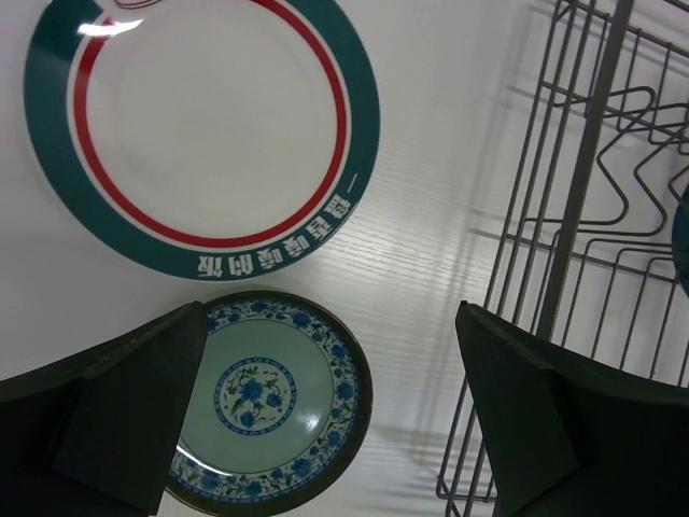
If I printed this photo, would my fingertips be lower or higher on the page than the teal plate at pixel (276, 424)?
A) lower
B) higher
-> B
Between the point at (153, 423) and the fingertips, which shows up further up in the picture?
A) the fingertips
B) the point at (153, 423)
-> A
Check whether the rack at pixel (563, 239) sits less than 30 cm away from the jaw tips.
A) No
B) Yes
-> B
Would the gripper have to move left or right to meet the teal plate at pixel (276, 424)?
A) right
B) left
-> B
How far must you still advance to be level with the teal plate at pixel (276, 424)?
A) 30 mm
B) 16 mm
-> B
